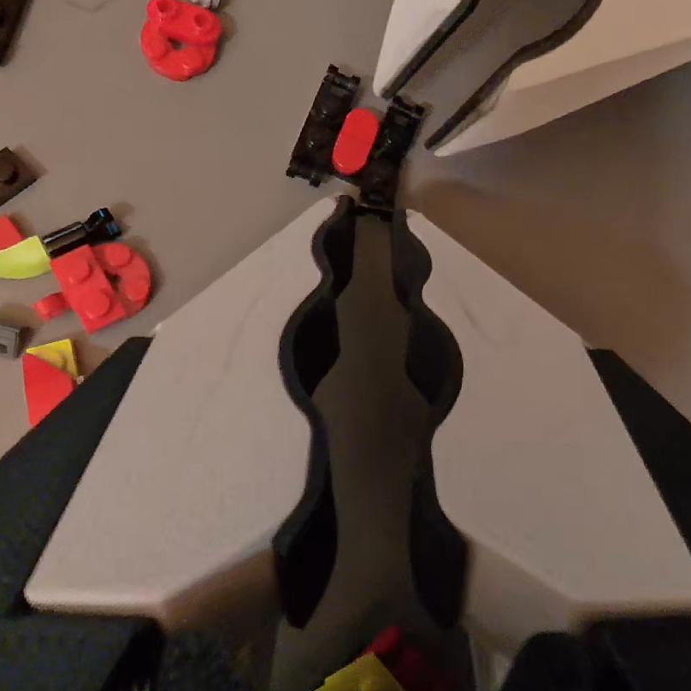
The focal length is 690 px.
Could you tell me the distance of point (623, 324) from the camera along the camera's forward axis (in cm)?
17.0

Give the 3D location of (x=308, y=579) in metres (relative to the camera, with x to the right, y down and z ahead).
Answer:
(-0.004, 0.025, 0.077)

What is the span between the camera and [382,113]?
161 mm

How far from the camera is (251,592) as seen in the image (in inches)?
2.77

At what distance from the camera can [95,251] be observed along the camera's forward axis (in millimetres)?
141

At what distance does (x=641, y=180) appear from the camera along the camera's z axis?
0.18 m

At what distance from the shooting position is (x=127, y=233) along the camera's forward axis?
146mm

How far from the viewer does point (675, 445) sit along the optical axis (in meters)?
0.08

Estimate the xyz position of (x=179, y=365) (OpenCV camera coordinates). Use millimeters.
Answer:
(-22, 2, 94)

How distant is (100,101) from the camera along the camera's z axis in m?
0.15

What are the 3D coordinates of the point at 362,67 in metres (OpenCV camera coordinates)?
(0.005, -0.068, 0.161)

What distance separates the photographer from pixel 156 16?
144 mm

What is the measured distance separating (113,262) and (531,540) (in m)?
0.10
